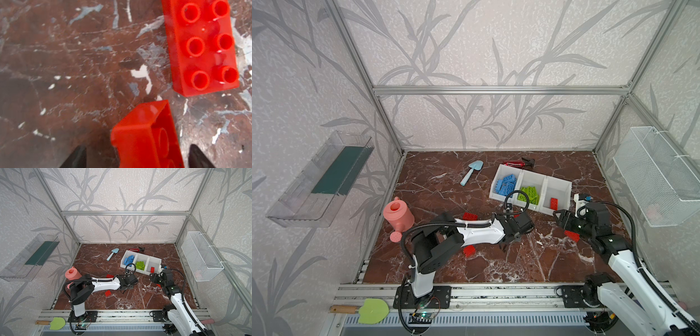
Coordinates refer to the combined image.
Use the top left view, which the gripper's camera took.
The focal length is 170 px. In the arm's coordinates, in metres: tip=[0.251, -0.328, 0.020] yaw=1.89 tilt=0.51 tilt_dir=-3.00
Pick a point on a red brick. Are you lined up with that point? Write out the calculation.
Red brick: at (147, 159)
Going straight down, the gripper lands at: (135, 157)
Offset right in the picture ≈ 0.002 m
Offset up in the picture ≈ 0.010 m
Picture right, in the arm's axes = (cos(yaw), sin(yaw)) = (cos(1.89), sin(1.89)) = (-0.314, 0.949)
Picture up, in the arm's axes = (-sin(yaw), cos(yaw)) = (-0.949, -0.314)
Move = offset right × picture right + offset up × picture up = 0.002 × (-0.314, 0.949) + 0.010 × (-0.949, -0.314) = (-0.010, -0.001) m
New position = tip + move = (0.251, -0.328) + (-0.010, -0.001) = (0.241, -0.329) m
Distance to move = √((-0.010)² + (-0.001)²) = 0.010 m
Lined up (within 0.02 m)? 0.010 < 0.02, so yes
